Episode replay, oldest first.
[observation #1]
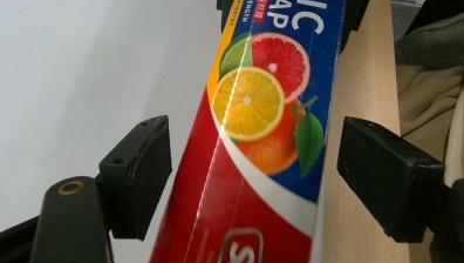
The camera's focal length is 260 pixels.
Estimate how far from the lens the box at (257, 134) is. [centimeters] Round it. That's 10 centimetres.
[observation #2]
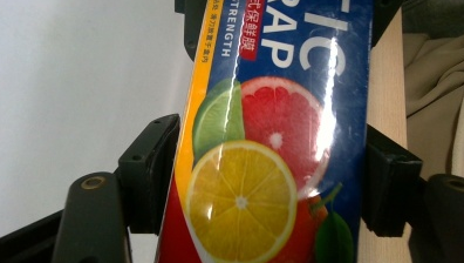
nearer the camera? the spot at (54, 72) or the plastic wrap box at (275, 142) The plastic wrap box at (275, 142) is in front.
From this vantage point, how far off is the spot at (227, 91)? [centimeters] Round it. The depth is 6 centimetres.
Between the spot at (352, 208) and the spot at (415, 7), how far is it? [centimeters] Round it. Somewhere around 34 centimetres.
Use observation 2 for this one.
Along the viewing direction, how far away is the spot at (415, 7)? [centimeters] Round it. Close to 30 centimetres.
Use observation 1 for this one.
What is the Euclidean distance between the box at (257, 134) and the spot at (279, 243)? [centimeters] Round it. approx 4 centimetres
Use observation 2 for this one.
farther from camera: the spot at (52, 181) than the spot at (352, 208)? yes
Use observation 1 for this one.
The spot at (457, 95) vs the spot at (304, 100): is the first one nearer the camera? no
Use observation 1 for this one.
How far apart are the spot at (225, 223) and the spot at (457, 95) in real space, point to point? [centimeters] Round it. roughly 28 centimetres
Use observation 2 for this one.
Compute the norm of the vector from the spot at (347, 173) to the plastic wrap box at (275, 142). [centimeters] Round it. Around 2 centimetres.
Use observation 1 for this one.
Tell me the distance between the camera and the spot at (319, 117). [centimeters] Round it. About 10 centimetres.
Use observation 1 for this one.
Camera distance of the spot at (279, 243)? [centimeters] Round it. About 9 centimetres.
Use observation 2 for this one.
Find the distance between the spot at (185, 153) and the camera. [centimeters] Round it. 6 centimetres.
